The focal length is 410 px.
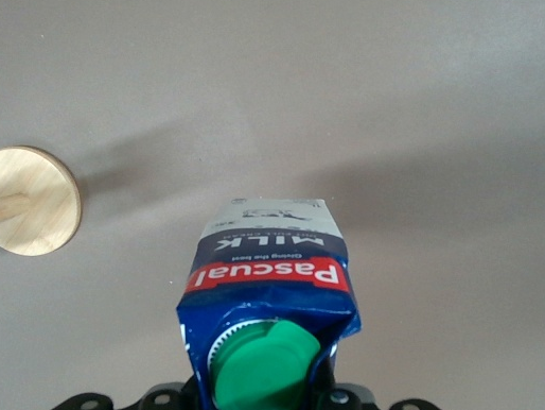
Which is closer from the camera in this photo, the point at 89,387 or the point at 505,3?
the point at 505,3

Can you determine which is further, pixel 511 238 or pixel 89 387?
pixel 89 387

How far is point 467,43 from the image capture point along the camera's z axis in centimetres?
41.3

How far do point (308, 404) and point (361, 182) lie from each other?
0.351 meters

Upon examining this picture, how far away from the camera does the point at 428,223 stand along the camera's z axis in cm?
44.8

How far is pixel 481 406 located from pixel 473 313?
12.7 centimetres

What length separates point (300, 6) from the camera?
0.422 meters

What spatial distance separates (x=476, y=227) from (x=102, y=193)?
1.387 feet

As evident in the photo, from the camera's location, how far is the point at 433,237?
0.451m

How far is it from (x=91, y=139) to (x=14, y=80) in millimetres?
100

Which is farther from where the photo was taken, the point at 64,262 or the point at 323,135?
the point at 64,262

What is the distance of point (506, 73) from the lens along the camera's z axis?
1.360 ft

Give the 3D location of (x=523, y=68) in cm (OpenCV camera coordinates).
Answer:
(25.7, -14.0, 41.2)

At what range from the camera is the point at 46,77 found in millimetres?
458

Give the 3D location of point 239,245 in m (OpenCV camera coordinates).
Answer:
(-0.012, 0.015, 0.152)

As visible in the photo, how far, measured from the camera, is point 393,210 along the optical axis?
0.450 metres

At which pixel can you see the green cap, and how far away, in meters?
[262, 372], 0.114 meters

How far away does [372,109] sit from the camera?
433 mm
